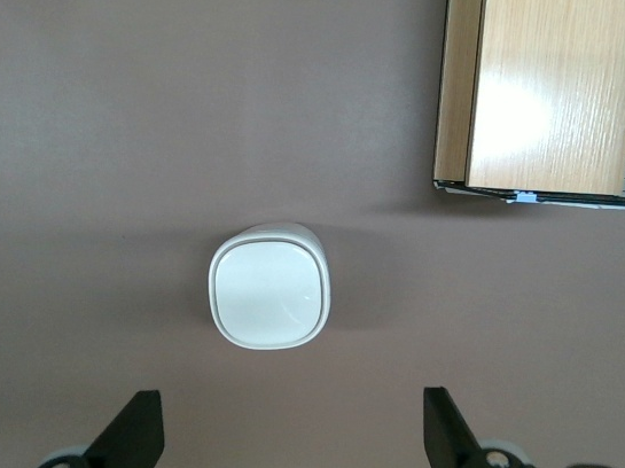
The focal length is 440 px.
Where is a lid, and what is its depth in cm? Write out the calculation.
Position in the image: (267, 294)
Edge pixels: (213, 294), (322, 294)
Size in the image = 322 - 213 = 109 px
Real size ≈ 11.9 cm
Distance = focal length · real size / size in the image = 440 · 11.9 / 109 = 48.0 cm
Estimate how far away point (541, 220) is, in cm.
60.6
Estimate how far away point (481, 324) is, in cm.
62.9
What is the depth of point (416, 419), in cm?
65.3
